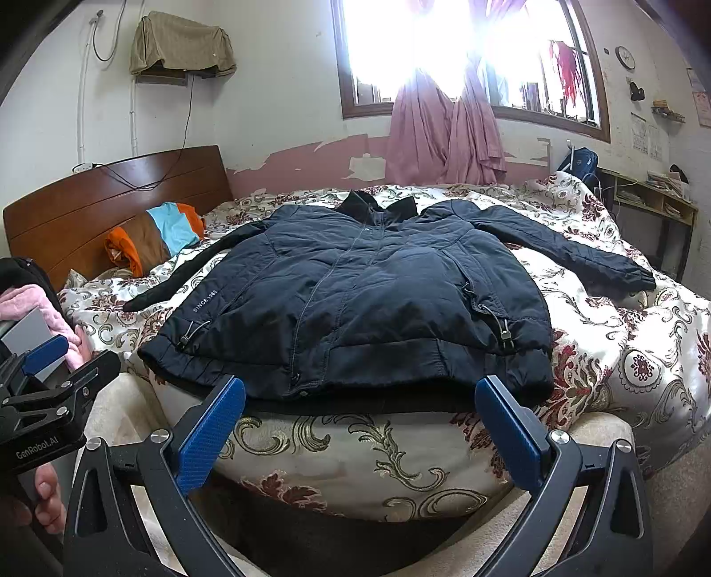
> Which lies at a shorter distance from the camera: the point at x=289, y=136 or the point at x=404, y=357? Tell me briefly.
The point at x=404, y=357 is nearer.
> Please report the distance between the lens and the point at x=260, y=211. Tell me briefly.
The depth is 132.7cm.
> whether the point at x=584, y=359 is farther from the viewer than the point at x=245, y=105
no
